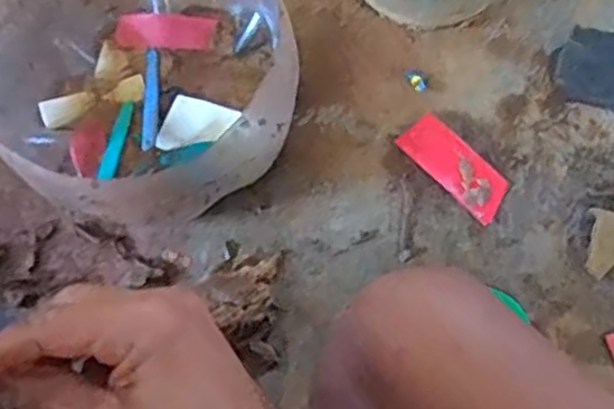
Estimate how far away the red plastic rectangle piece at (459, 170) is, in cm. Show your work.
Opposite edges: (412, 126), (500, 207)
True size: about 10.8 cm
Apparent size = sqrt((500 - 412)^2 + (207 - 126)^2) = 120 px
Focal length: about 710 px
Distance = focal length * true size / apparent size = 710 * 10.8 / 120 = 63.9 cm
